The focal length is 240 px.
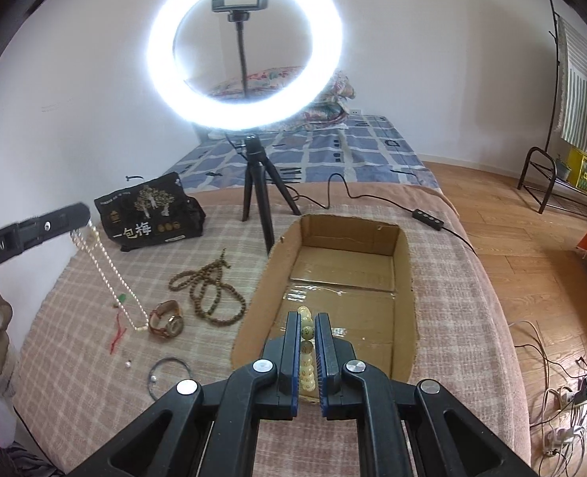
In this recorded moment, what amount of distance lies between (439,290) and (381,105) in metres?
1.47

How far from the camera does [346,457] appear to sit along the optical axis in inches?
6.54

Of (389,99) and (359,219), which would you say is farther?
(389,99)

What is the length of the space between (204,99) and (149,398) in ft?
1.38

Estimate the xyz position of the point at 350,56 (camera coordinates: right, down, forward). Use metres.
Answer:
(0.336, -1.153, 1.184)

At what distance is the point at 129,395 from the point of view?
22.7 centimetres

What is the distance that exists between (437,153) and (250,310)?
1.78m

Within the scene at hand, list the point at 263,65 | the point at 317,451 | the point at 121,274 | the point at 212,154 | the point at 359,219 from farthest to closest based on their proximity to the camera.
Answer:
the point at 263,65 → the point at 212,154 → the point at 121,274 → the point at 359,219 → the point at 317,451

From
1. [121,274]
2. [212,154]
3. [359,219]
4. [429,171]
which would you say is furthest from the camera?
[212,154]

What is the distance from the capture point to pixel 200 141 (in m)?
1.18

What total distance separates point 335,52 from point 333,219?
0.25 metres

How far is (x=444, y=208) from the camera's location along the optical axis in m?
0.48

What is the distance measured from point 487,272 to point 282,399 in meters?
0.99

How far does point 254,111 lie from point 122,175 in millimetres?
670

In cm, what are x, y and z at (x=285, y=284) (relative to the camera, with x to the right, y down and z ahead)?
(-1.2, 6.7, 34.7)

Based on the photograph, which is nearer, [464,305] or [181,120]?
[464,305]

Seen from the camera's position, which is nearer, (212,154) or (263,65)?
(212,154)

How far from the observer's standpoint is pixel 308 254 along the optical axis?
399 millimetres

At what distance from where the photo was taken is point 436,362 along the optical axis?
9.15 inches

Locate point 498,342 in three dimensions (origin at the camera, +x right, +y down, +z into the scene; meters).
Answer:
(0.284, 0.138, 0.223)

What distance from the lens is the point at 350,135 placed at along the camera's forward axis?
98.5 cm

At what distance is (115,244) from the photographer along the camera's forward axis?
0.51 metres

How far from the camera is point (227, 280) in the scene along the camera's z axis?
1.252 feet
